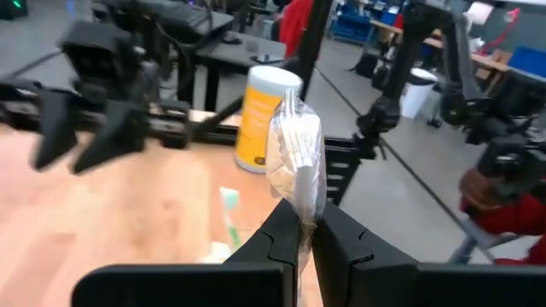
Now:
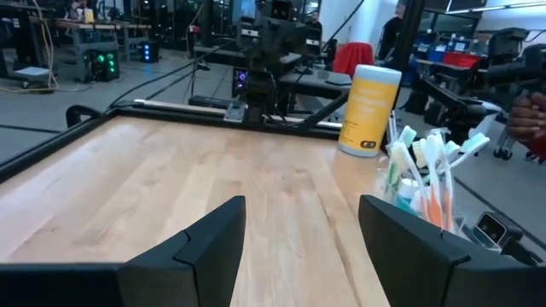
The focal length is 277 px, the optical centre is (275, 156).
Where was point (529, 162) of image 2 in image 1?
[454, 131]
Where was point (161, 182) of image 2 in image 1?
out of view
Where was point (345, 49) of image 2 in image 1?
[295, 4]
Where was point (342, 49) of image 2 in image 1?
[292, 4]
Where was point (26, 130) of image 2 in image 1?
out of view
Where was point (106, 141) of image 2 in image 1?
out of view
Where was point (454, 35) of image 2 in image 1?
out of view
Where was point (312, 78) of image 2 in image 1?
[239, 50]
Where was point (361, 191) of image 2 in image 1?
[234, 233]
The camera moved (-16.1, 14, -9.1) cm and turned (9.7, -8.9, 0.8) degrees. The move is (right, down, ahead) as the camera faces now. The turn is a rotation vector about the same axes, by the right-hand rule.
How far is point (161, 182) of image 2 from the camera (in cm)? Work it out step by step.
Same point in image 1: out of view, so can't triangulate
Depth by eye ≈ 46.7 cm
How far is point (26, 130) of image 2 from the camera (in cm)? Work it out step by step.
Same point in image 1: out of view, so can't triangulate
Depth by eye ≈ 250.0 cm
